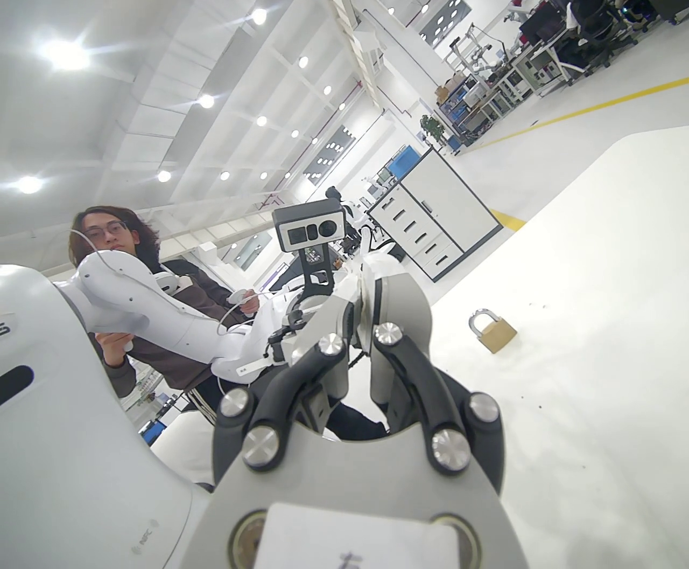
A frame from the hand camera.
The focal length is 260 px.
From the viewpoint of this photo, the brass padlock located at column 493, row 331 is 344mm away.
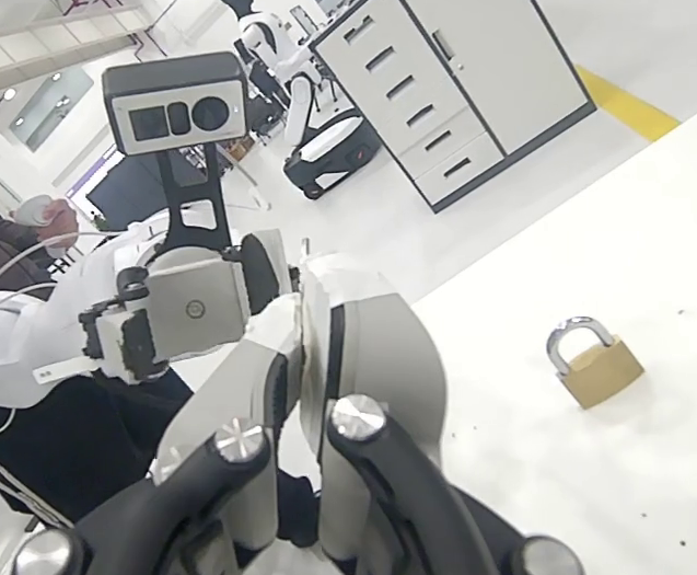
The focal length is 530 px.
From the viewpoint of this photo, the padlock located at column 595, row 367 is 345mm away.
